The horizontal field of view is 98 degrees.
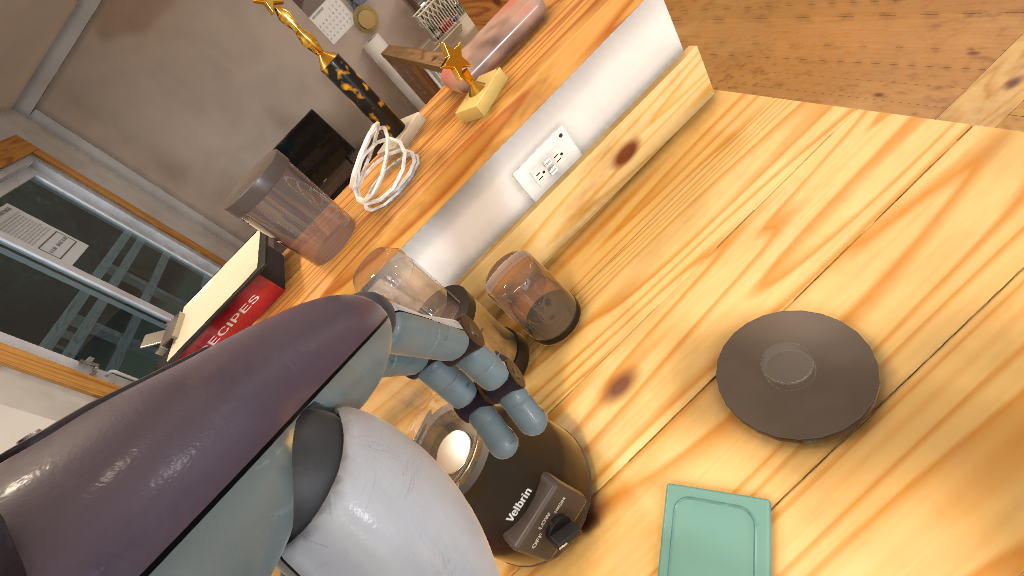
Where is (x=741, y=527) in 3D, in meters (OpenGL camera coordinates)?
(0.218, -0.227, -0.428)

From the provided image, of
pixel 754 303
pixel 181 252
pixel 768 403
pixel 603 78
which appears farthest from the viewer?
pixel 181 252

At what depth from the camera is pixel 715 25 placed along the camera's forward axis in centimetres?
257.3

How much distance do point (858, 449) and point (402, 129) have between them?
0.77 metres

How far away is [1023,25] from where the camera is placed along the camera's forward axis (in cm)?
151.0

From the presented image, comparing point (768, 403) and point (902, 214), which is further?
point (902, 214)

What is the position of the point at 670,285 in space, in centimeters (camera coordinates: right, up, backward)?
(22.5, 0.4, -64.0)

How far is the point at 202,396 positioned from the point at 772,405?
520 millimetres

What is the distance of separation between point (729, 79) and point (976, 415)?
228.7cm

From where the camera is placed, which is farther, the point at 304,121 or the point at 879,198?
the point at 304,121

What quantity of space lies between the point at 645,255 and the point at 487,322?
0.27 m

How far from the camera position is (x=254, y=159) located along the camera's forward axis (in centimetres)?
371.6

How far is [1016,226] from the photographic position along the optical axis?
44.0cm

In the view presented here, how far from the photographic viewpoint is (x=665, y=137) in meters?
0.81

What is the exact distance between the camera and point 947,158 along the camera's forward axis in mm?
513

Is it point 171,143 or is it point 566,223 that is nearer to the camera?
point 566,223

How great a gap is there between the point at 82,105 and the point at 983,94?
191.33 inches

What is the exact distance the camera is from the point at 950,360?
0.41 meters

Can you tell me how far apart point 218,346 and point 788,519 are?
0.50m

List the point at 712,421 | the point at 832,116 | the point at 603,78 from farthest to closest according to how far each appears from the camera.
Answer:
the point at 603,78, the point at 832,116, the point at 712,421

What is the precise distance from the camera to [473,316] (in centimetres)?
63.0

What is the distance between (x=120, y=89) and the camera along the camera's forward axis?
3182 mm

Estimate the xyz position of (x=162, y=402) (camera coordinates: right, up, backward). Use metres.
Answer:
(-0.049, -0.016, -0.064)
